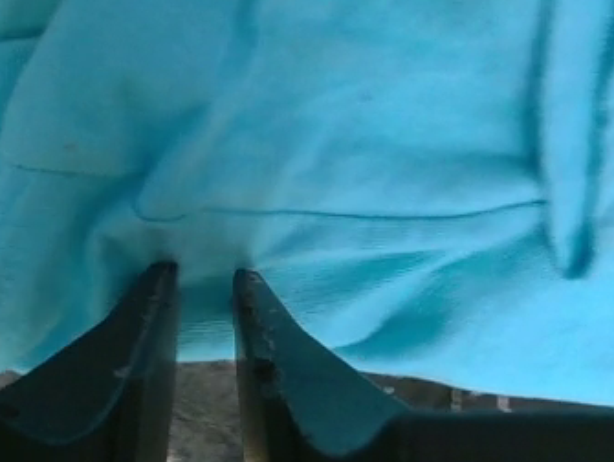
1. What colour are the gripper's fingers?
Black or dark grey
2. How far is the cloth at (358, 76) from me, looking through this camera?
13.4 centimetres
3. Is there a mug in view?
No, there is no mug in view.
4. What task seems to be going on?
The gripper seems to be handling a piece of fabric, perhaps to grasp or fold it.
